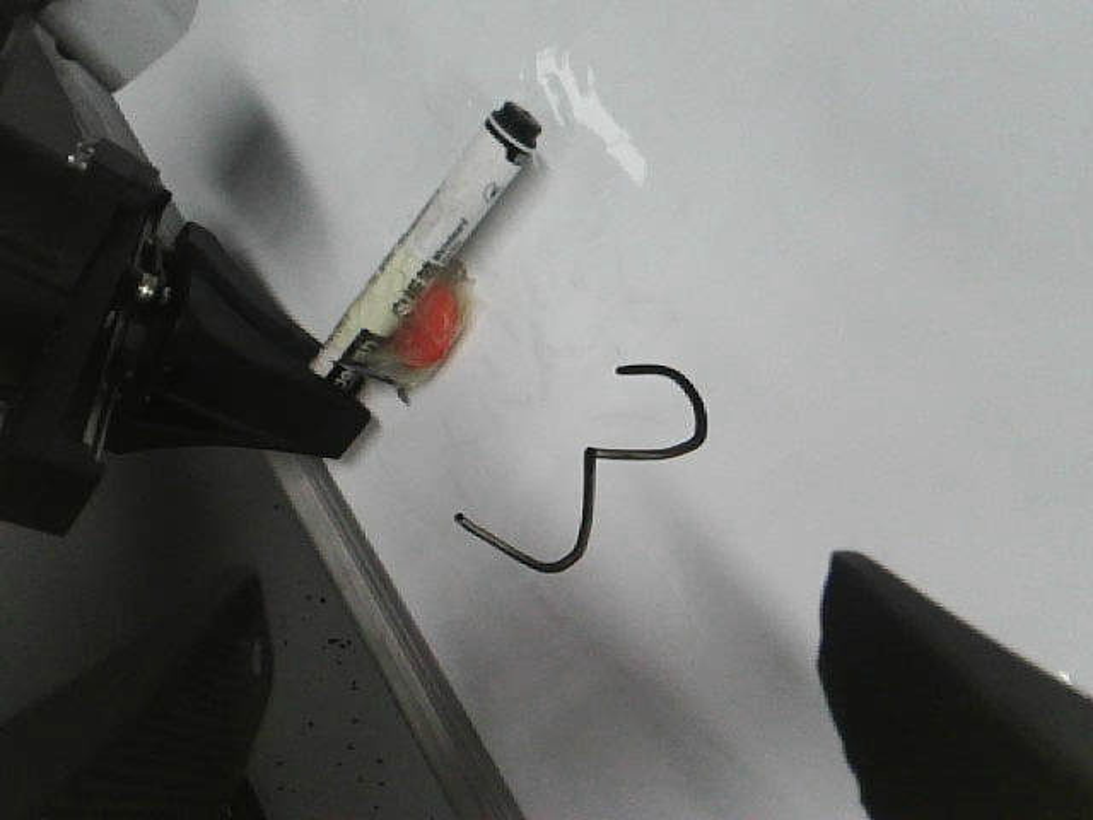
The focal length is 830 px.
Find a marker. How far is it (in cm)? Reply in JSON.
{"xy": [502, 146], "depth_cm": 24.0}
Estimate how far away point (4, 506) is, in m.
0.181
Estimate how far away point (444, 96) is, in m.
0.280
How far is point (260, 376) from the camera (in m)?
0.244
